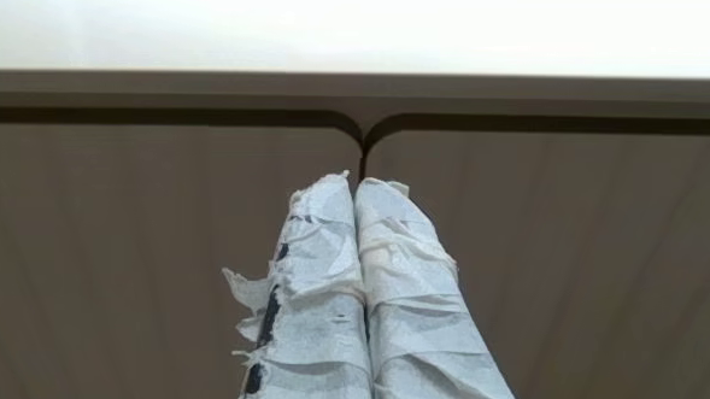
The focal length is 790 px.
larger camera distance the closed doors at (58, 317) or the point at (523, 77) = closed doors at (58, 317)
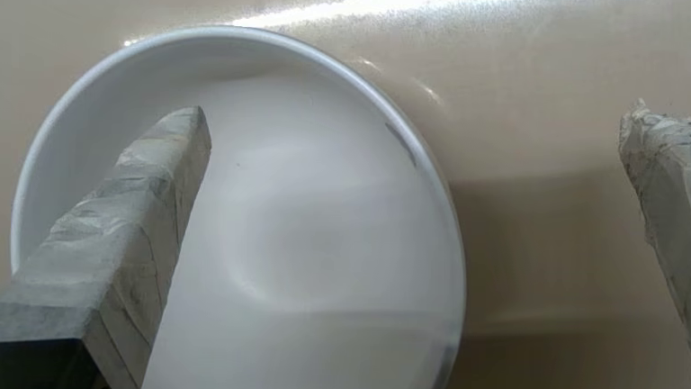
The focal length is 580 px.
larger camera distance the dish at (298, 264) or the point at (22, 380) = dish at (298, 264)
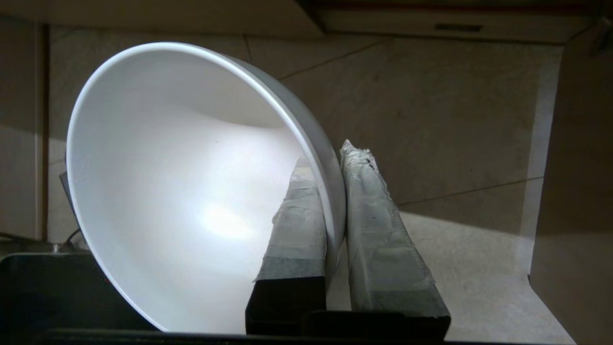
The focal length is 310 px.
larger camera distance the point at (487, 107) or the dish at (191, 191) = point at (487, 107)
